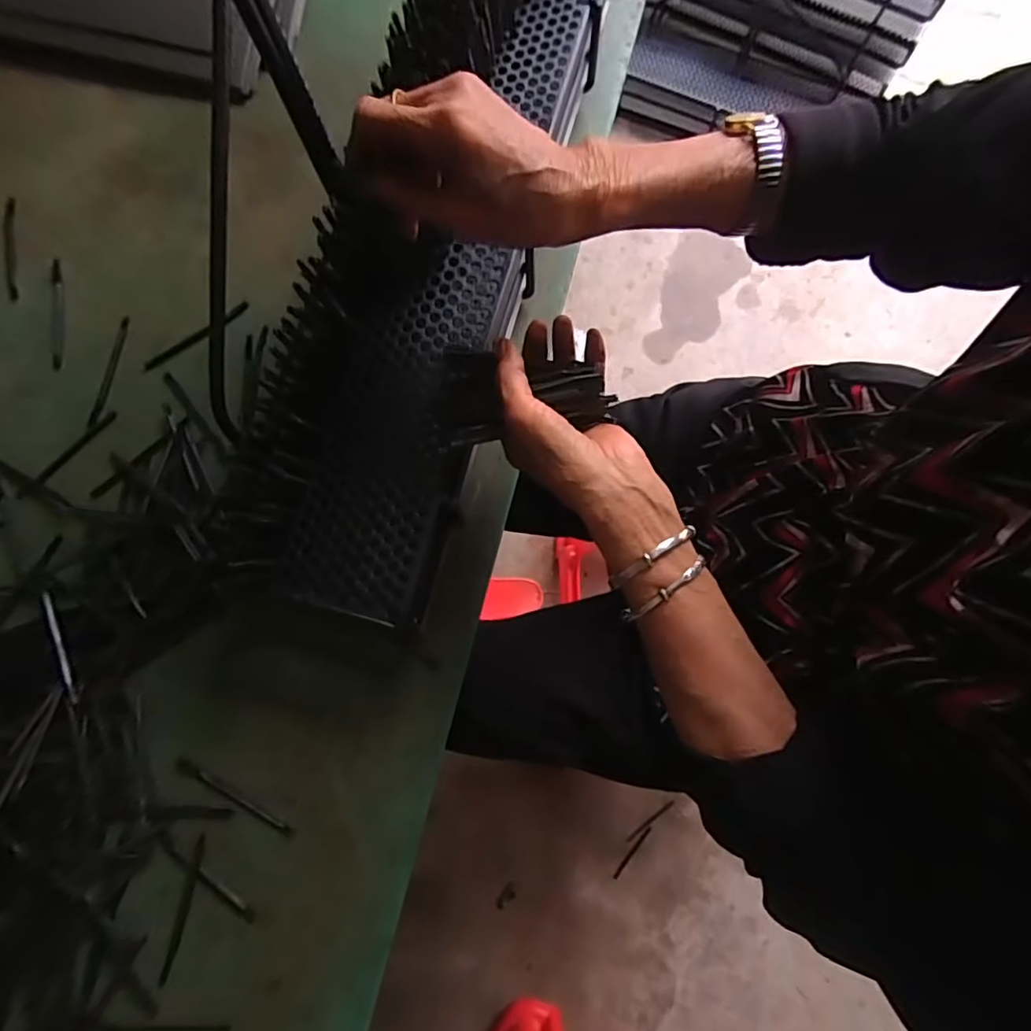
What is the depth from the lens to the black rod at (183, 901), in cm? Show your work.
Edges: (203, 834), (161, 987)
Actual span across the view ≈ 11.8 cm
Span in the image = √((203 − 161)² + (987 − 834)²) = 159 px
Focal length ≈ 540 px
Distance = focal length × actual span / span in the image = 540 × 11.8 / 159 = 40.1 cm
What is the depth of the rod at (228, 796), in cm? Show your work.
Edges: (175, 761), (293, 832)
Actual span across the view ≈ 10.6 cm
Span in the image = √((293 − 175)² + (832 − 761)²) = 138 px
Distance = focal length × actual span / span in the image = 540 × 10.6 / 138 = 41.5 cm
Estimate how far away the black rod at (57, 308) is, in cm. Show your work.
Edges: (58, 258), (58, 371)
Actual span across the view ≈ 10.5 cm
Span in the image = 371 − 258 = 113 px
Distance = focal length × actual span / span in the image = 540 × 10.5 / 113 = 50.2 cm
